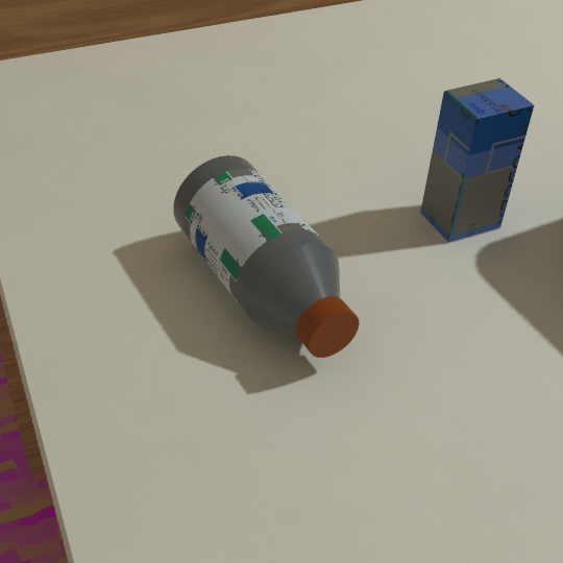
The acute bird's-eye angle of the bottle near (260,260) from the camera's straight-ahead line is 33°.
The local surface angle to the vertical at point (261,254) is 55°.
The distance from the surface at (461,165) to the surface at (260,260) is 14.2 centimeters.
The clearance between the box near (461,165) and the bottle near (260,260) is 9.4 centimeters.
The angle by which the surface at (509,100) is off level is 0°.
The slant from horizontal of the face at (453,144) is 90°.
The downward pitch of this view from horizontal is 42°.
